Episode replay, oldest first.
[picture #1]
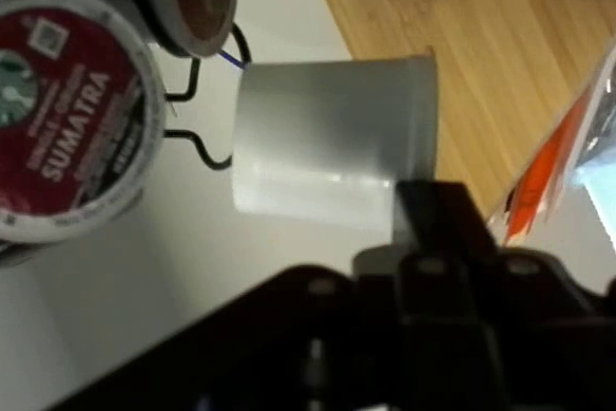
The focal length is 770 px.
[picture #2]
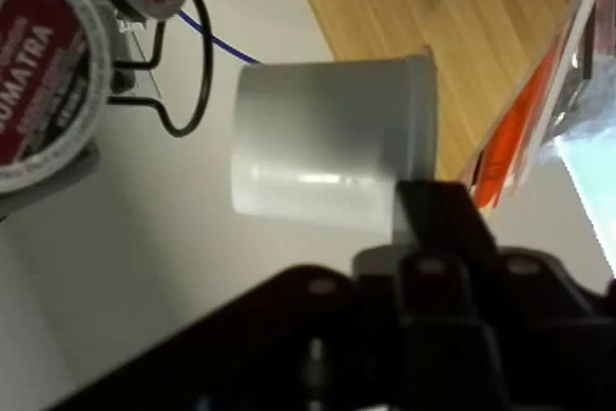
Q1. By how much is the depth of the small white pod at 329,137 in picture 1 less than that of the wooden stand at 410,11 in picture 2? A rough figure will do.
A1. 114 mm

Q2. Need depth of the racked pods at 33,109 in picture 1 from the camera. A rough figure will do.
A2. about 151 mm

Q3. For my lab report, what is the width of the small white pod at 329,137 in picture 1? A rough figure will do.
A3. about 47 mm

